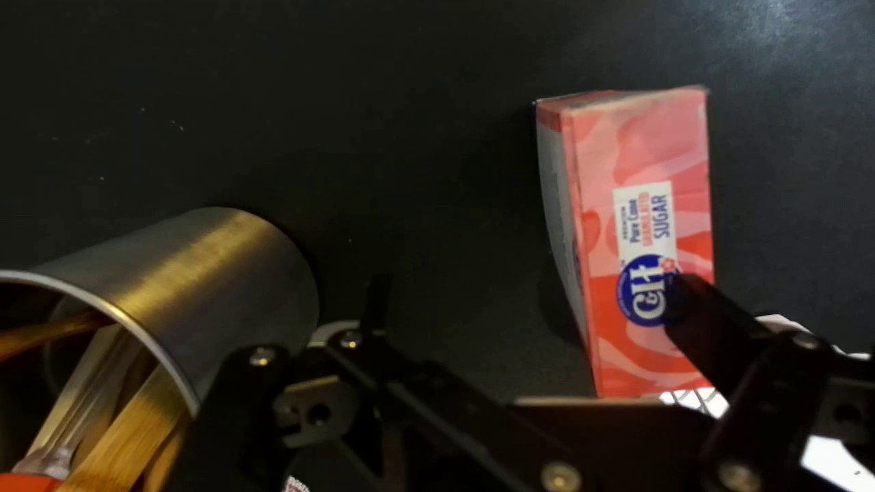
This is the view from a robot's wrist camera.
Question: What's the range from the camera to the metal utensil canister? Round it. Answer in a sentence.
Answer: It's roughly 23 cm from the lens.

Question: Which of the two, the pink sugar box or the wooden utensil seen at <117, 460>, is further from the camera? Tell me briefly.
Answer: The wooden utensil, by depth.

